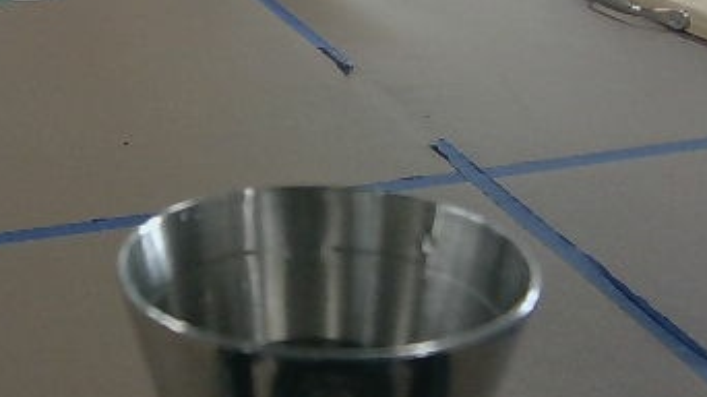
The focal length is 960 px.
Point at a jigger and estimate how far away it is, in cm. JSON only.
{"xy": [325, 331], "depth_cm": 18.2}
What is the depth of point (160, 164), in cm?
44.6
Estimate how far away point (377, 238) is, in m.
0.18
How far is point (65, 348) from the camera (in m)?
0.31
